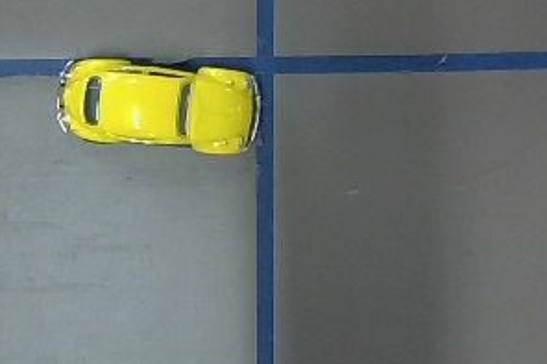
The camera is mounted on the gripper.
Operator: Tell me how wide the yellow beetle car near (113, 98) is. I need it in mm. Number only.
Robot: 43
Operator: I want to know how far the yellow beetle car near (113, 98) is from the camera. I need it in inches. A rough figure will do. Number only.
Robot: 18
